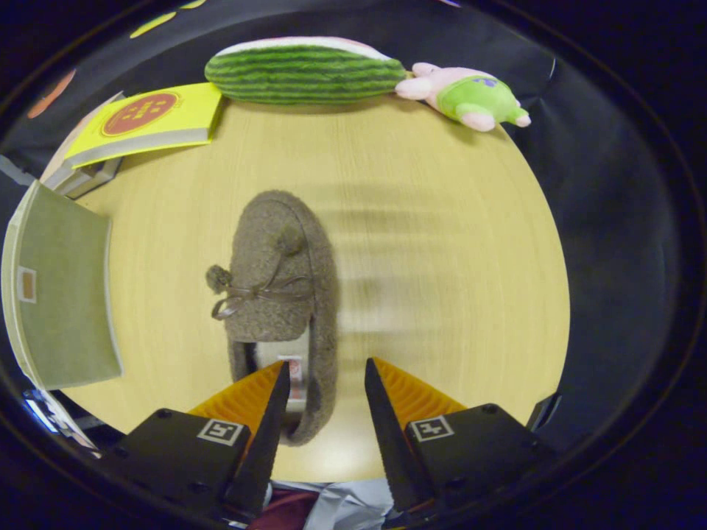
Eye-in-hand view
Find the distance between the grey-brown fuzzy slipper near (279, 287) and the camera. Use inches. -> 6.1 in
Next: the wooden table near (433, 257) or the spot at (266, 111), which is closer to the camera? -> The wooden table near (433, 257)
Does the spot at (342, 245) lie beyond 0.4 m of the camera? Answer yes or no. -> No
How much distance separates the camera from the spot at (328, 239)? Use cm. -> 25.4 cm
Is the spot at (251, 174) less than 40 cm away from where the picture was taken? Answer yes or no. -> Yes
